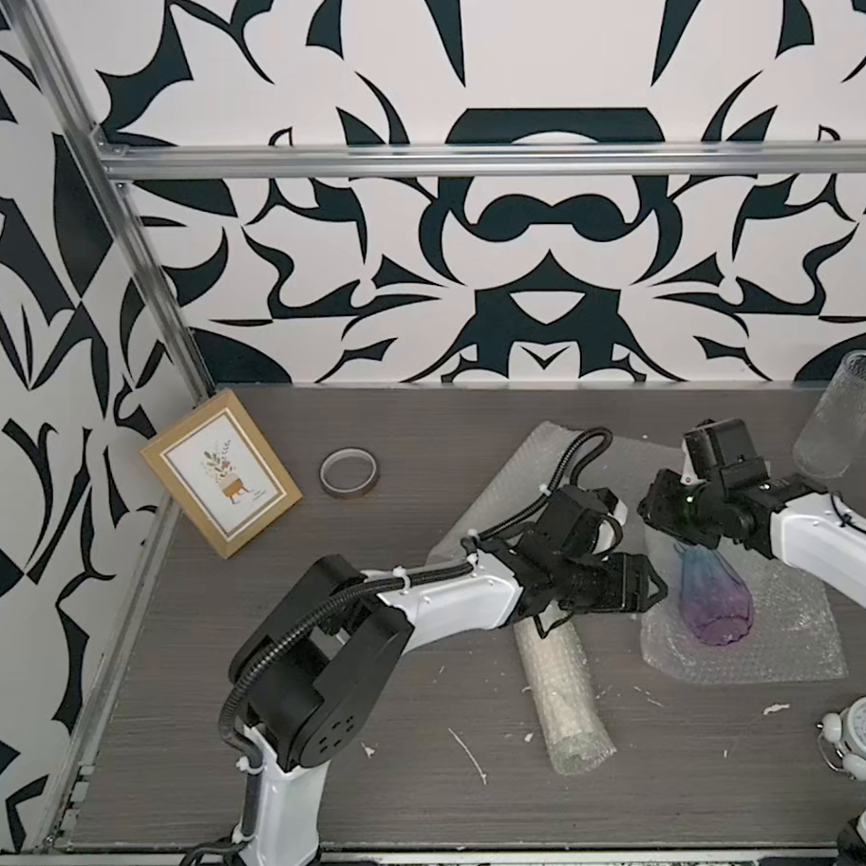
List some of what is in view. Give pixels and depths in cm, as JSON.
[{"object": "clear glass vase", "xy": [829, 437], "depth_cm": 109.0}]
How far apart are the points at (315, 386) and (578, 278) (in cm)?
49.6
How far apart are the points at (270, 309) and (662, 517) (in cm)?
71.2
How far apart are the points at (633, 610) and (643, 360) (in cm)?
55.4
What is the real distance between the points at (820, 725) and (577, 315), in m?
0.678
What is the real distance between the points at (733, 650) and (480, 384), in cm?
61.5
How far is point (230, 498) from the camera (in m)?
1.005
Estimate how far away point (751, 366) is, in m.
1.252
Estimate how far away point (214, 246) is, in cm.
105.5
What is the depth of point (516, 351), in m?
1.213
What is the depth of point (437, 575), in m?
0.605
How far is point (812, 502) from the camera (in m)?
0.647
